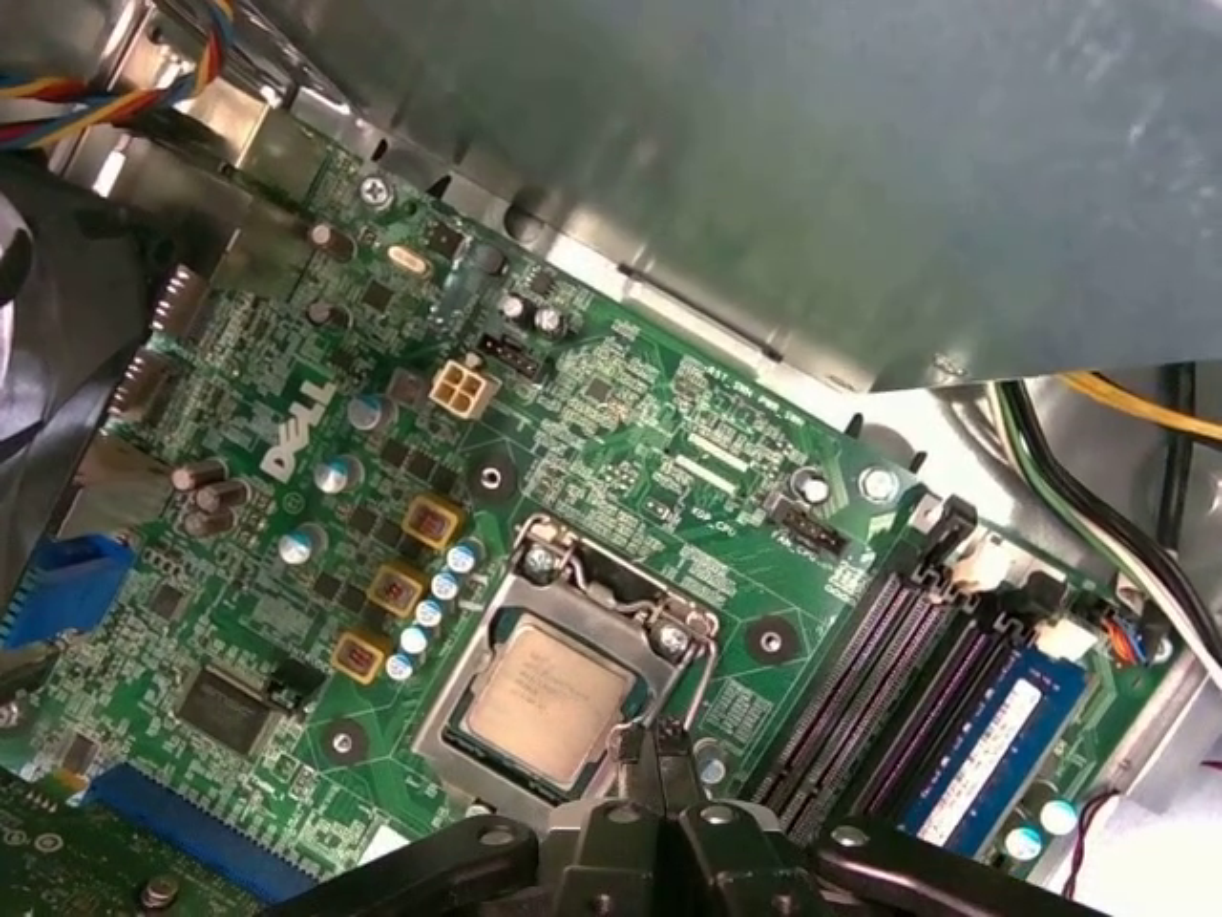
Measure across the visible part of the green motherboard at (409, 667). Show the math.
Real span ≈ 15.6 cm
Edges: (299, 867), (611, 302)
Apparent span = √((611 − 299)² + (867 − 302)²) = 645 px
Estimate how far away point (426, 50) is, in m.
0.099
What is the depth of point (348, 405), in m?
0.167
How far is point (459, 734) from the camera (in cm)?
17.5
